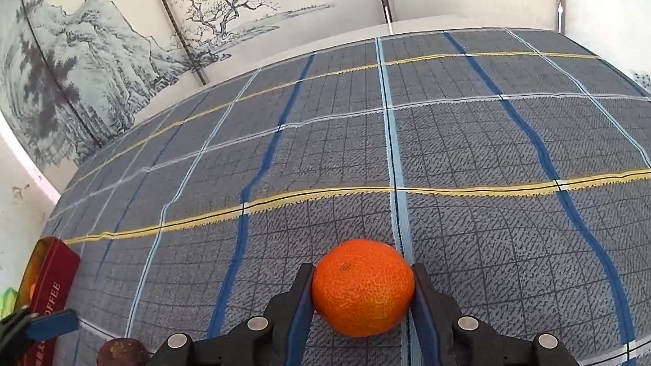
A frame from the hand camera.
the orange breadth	3.8 cm
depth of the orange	9.5 cm
